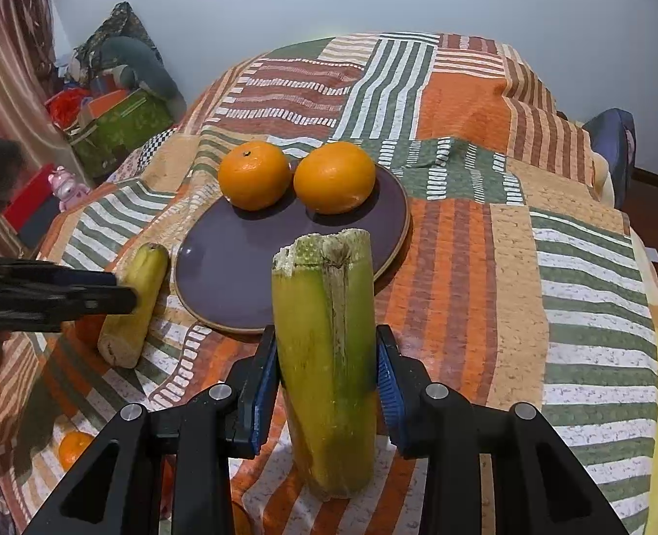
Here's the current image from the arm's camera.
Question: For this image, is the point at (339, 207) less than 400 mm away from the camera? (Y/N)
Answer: Y

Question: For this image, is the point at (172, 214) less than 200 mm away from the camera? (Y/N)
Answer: N

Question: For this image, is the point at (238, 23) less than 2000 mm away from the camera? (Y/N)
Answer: Y

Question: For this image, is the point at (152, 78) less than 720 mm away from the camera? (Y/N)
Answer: N

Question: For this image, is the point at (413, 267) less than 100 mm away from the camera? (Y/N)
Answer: N

